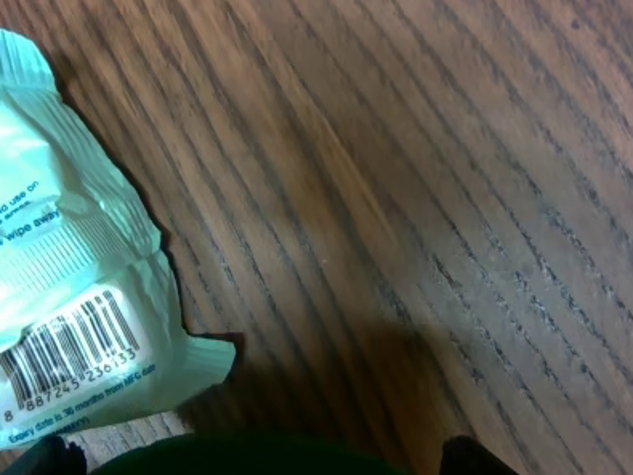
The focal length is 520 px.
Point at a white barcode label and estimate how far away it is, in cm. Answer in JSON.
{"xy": [80, 349], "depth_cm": 9.5}
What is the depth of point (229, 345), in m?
0.116
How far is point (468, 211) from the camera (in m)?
0.107
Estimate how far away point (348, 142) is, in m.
0.108
